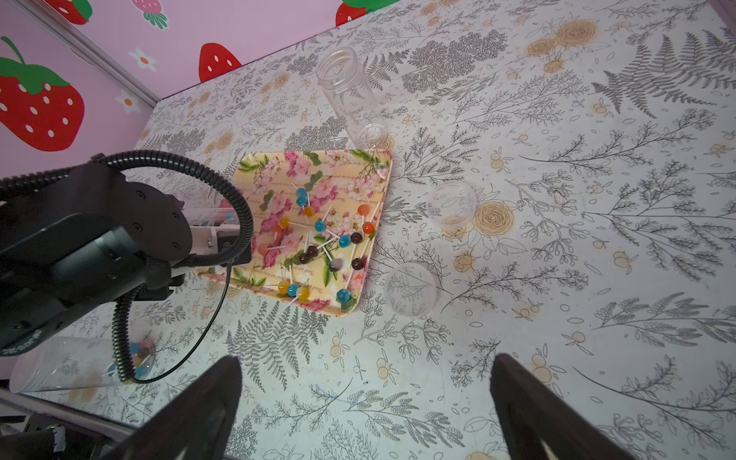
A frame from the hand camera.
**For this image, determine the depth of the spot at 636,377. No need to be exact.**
around 20 centimetres

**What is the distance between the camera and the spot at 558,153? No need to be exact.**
around 28 centimetres

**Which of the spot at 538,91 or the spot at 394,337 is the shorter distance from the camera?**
the spot at 394,337

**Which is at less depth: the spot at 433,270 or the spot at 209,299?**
the spot at 433,270

